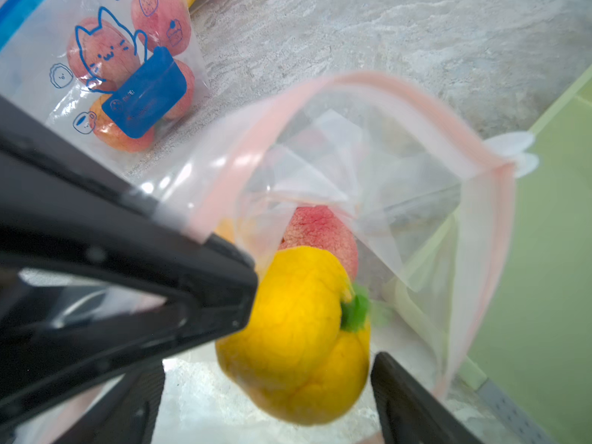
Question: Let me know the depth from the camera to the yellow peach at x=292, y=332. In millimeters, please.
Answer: Approximately 80 millimeters

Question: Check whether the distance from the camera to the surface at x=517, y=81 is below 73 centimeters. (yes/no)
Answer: Yes

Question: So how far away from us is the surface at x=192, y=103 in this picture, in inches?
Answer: Approximately 12.0 inches

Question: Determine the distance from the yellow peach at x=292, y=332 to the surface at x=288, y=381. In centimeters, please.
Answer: Approximately 1.5 centimeters

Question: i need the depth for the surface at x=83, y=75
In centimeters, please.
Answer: Approximately 22.6 centimeters

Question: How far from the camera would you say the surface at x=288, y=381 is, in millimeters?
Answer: Approximately 81 millimeters

